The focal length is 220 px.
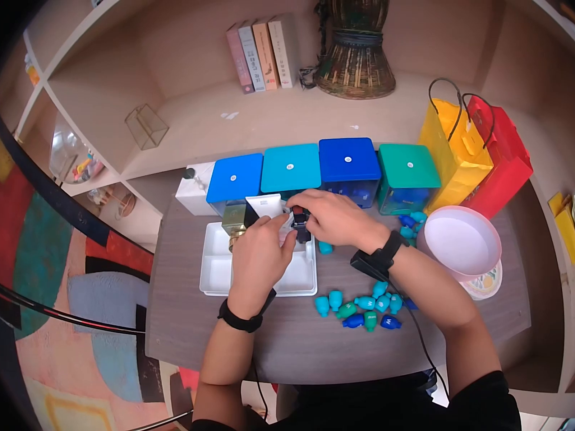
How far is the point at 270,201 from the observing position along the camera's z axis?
1.252 feet

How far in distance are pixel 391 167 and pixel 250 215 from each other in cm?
30.2

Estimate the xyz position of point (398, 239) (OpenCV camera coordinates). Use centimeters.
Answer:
(16.2, 3.6, 29.6)

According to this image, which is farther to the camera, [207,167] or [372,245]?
[207,167]

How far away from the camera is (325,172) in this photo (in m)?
0.43

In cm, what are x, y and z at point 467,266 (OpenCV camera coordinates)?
(39.4, 11.2, 36.0)

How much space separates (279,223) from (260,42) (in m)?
0.63

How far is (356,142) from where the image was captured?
45.6cm

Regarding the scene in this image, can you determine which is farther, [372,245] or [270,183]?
[270,183]

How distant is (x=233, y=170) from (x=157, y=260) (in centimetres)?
34.2

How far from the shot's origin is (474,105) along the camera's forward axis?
0.32 metres

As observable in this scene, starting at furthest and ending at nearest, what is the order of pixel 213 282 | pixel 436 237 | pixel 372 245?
pixel 213 282 > pixel 436 237 > pixel 372 245

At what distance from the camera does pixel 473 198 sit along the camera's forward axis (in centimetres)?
34.9

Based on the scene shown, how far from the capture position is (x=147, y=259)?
33.61 inches

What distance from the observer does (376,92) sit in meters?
0.60

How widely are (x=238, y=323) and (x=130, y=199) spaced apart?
5.430ft

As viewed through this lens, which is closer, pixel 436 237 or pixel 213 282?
pixel 436 237

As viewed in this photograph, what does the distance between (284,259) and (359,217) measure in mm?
129

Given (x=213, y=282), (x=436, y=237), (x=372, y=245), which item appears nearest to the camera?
(x=372, y=245)

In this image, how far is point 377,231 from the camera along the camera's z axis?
0.31m

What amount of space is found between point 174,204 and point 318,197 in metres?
0.50

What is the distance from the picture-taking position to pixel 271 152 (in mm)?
482

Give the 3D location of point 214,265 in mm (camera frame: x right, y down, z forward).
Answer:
(-176, 119, 505)
